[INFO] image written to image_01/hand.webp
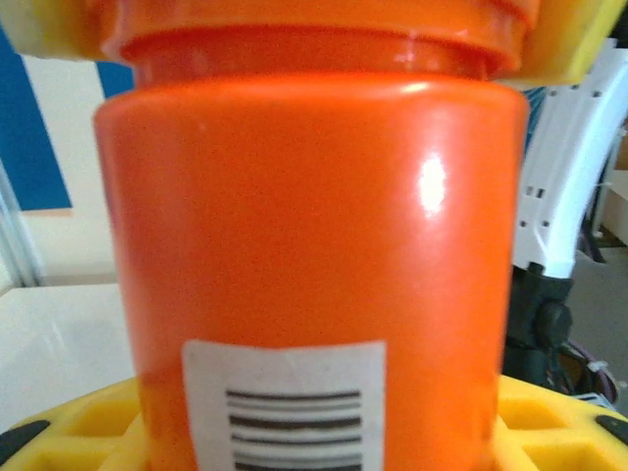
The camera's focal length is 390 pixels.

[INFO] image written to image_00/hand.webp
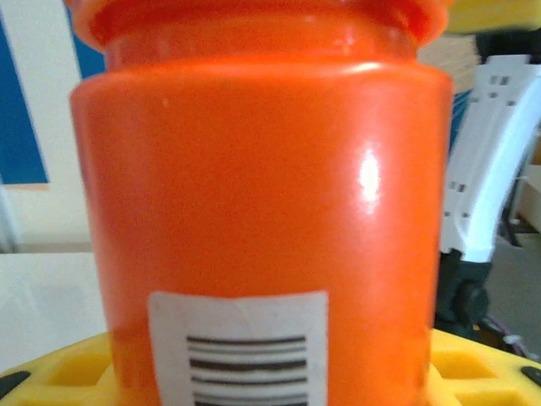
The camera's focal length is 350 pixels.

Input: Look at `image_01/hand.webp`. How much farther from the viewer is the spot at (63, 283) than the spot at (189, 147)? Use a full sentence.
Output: Seen from the camera, the spot at (63, 283) lies further off than the spot at (189, 147) by about 693 millimetres.
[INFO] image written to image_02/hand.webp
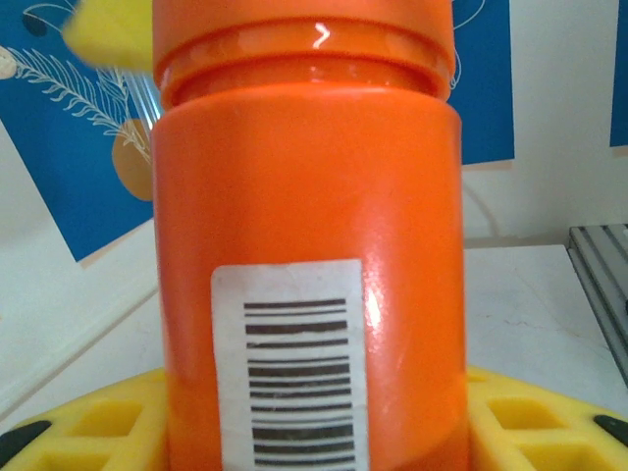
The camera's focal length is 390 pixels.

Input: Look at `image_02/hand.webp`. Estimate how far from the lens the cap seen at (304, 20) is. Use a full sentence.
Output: From the lens, the cap seen at (304, 20) is about 52 millimetres away.
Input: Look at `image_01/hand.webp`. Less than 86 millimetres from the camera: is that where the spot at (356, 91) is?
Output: yes
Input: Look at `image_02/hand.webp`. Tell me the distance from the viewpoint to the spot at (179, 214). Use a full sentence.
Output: Looking through the camera, the spot at (179, 214) is about 56 millimetres away.
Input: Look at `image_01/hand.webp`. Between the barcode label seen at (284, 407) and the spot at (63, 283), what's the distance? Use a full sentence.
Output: Measured point to point, the barcode label seen at (284, 407) and the spot at (63, 283) are 843 millimetres apart.
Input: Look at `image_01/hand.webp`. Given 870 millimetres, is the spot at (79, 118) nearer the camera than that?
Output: yes
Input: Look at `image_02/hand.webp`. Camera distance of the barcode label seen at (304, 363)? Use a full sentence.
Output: The range from the camera to the barcode label seen at (304, 363) is 51 millimetres.
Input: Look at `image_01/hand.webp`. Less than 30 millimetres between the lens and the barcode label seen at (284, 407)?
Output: no
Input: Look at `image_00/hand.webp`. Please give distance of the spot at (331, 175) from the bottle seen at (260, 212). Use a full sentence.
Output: As the crow flies, the spot at (331, 175) to the bottle seen at (260, 212) is 10 millimetres.
